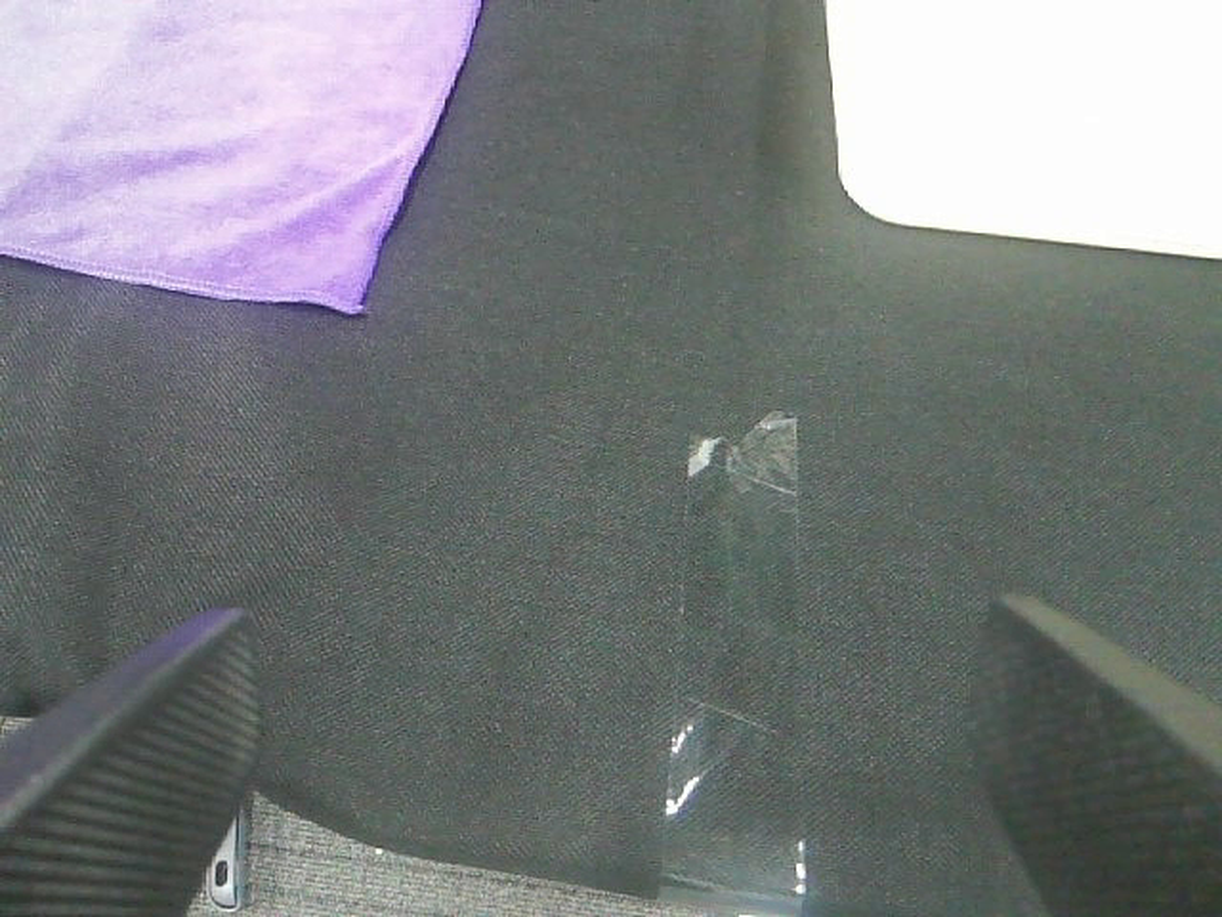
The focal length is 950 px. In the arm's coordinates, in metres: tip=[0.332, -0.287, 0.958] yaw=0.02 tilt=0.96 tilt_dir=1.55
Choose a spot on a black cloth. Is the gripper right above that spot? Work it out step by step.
Black cloth: pixel (631, 266)
Spot straight below the gripper: (560, 912)
Gap right in the picture ≈ 0.026 m
Gap up in the picture ≈ 0.258 m
Picture right, in the arm's axes = (cos(yaw), sin(yaw)) = (cos(0.02), sin(0.02)) = (1.000, 0.020)
Picture up, in the arm's axes = (-sin(yaw), cos(yaw)) = (-0.020, 1.000)
Move = gap right * picture right + gap up * picture up = 0.026 * (1.000, 0.020) + 0.258 * (-0.020, 1.000) = (0.021, 0.259) m
Target = tip + move = (0.332, -0.287) + (0.021, 0.259) = (0.353, -0.028) m
Length of the move = sqrt(0.021^2 + 0.259^2) = 0.260 m
Lined up (within 0.02 m)? 0.260 >= 0.02, so no
